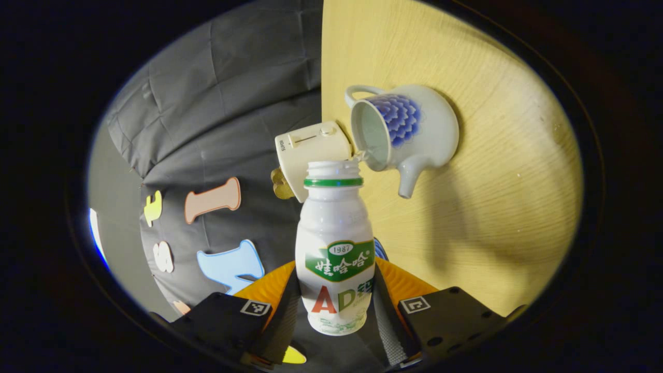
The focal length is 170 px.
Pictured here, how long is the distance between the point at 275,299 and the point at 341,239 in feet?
0.19

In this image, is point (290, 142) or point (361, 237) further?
point (290, 142)

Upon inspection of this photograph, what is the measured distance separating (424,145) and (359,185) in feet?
0.17

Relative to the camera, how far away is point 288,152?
0.872 feet

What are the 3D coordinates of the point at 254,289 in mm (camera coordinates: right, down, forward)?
(-50, 75, 81)

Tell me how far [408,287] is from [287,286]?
80 millimetres

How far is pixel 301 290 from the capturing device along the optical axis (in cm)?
9.9

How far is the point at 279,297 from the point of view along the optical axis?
0.249ft

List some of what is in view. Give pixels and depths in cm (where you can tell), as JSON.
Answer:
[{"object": "bench", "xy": [508, 207]}, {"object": "capless water bottle", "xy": [335, 249]}, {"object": "open teapot", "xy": [409, 132]}, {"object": "toaster", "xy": [311, 155], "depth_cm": 27.2}]

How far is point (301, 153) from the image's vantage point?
27.0 cm

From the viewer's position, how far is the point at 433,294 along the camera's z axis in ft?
0.20

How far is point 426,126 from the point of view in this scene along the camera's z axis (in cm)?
8.2

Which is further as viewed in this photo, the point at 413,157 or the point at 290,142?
the point at 290,142

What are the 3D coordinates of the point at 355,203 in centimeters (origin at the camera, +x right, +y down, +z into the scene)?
(1.4, 1.0, 9.5)

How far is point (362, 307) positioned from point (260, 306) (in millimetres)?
81

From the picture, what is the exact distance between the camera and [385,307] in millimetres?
65

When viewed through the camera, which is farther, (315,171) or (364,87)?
(364,87)

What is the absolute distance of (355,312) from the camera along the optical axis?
0.09 metres
